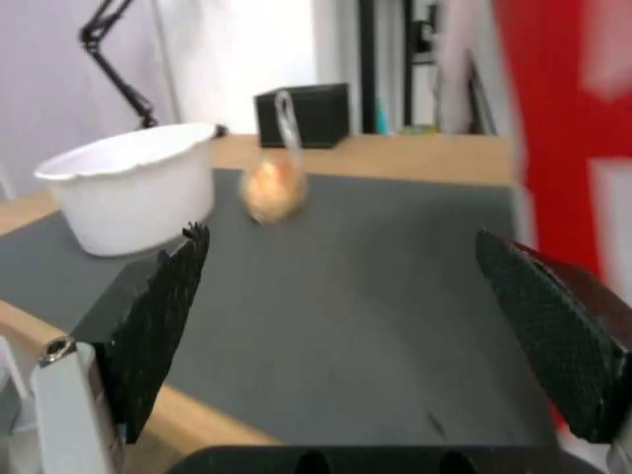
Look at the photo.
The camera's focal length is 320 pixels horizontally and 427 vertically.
nearer to lens (the point at (530, 436) / the knotted bag at (274, 187)) = The point at (530, 436).
the takeout bag at (565, 138) z distance from camera = 13.8cm.
distance from camera to the point at (455, 253) = 34.4cm.
estimated depth of the point at (356, 172) = 58.0cm.
distance to the point at (236, 253) minus distance to the point at (613, 304) = 32.8cm.
range to the point at (84, 385) = 6.3cm.
